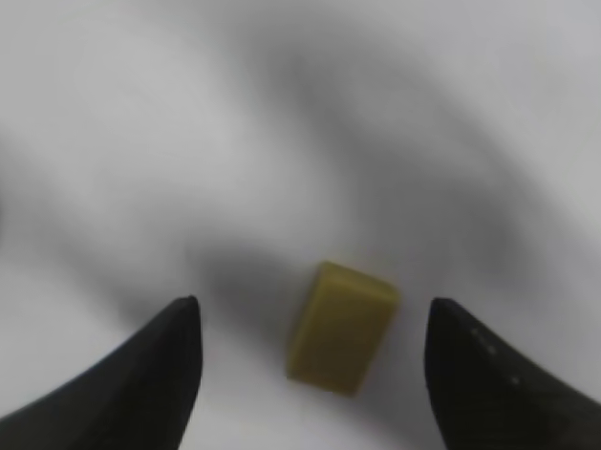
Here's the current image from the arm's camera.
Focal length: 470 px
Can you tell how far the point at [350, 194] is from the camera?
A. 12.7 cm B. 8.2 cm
A.
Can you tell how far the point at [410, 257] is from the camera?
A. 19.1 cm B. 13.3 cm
B.
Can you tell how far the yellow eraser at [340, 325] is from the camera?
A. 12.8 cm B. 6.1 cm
A.
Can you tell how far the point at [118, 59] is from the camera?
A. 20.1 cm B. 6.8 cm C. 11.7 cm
C.
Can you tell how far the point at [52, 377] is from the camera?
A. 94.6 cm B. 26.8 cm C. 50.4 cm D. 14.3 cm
D.
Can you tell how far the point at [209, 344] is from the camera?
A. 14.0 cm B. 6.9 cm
A.
